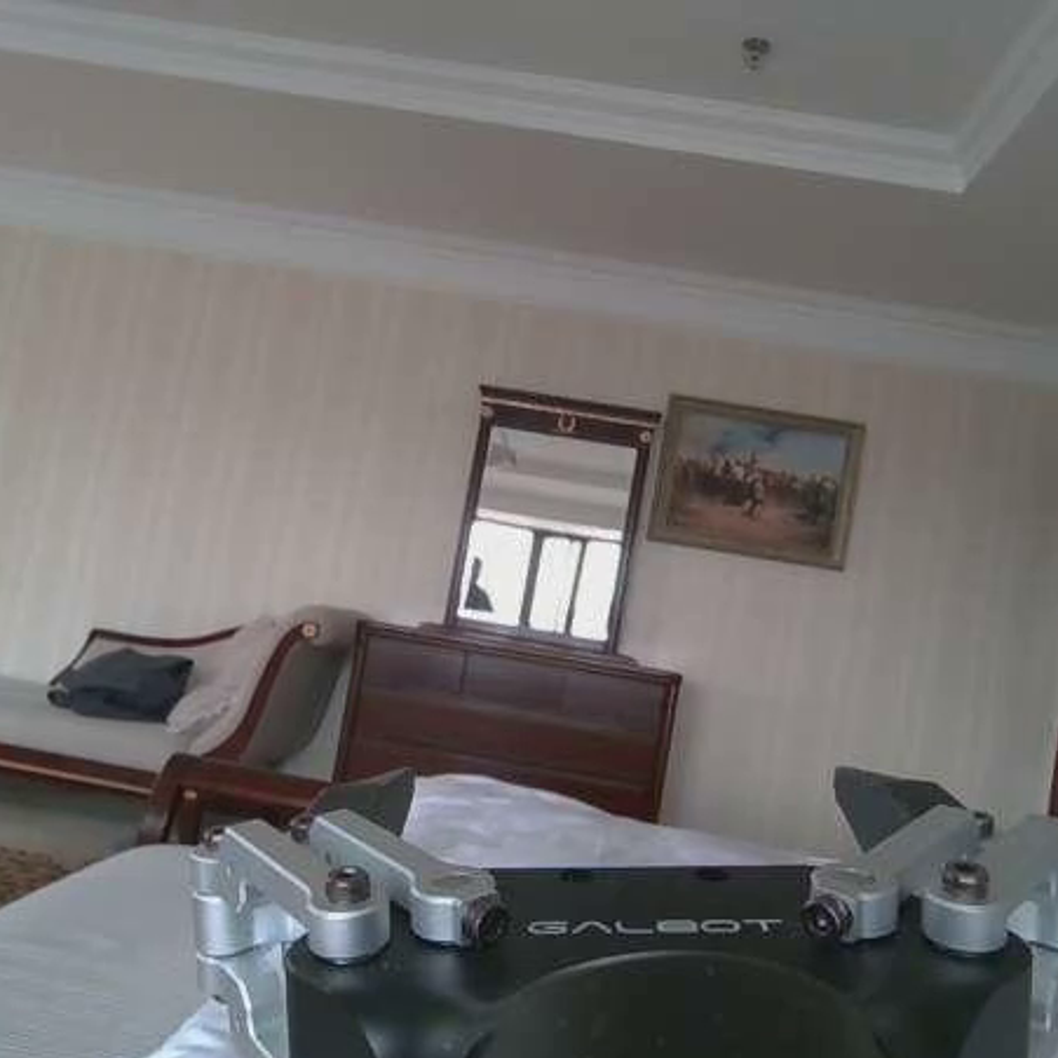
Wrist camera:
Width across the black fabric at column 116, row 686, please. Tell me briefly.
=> 0.26 metres or so.
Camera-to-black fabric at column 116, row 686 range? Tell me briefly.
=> About 3.19 metres.
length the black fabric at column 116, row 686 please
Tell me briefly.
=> around 0.43 metres
